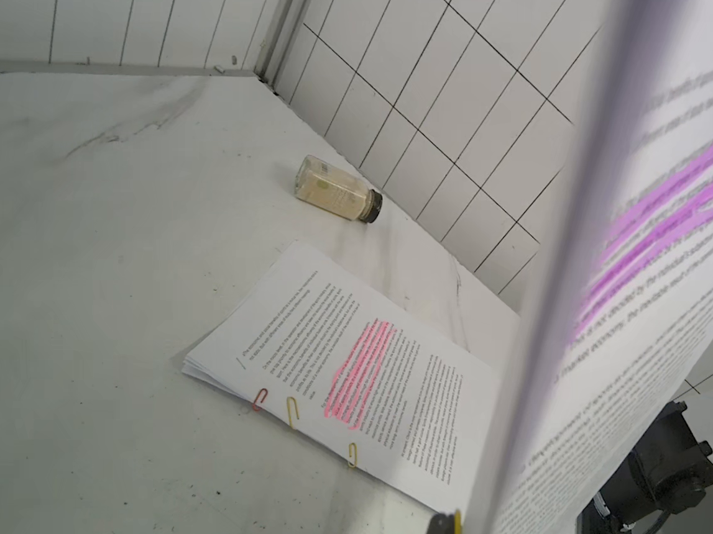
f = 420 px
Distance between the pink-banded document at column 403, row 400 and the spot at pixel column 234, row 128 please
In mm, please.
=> 399
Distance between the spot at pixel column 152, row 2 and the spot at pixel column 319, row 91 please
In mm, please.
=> 247
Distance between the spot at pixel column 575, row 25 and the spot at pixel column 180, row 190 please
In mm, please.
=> 518
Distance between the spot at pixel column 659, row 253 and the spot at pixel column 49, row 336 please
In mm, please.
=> 356
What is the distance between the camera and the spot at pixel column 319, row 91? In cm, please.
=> 75.1
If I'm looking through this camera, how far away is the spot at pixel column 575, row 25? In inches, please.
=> 20.7
